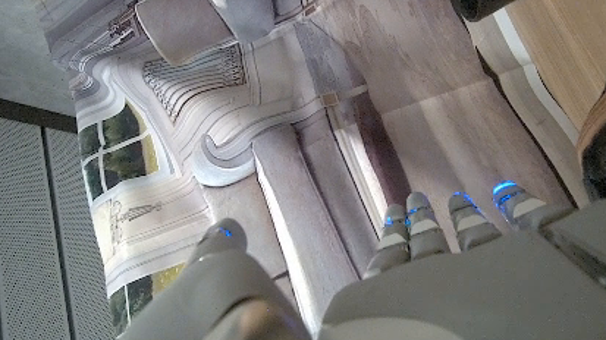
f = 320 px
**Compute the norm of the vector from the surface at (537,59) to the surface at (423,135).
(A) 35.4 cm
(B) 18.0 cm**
B

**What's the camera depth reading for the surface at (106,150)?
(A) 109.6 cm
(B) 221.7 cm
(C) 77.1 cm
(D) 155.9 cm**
C

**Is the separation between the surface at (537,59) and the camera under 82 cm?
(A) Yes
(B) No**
A

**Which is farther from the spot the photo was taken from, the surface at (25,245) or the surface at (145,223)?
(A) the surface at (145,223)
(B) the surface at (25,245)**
B

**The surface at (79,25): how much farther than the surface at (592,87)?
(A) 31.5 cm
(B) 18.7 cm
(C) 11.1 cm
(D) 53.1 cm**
D

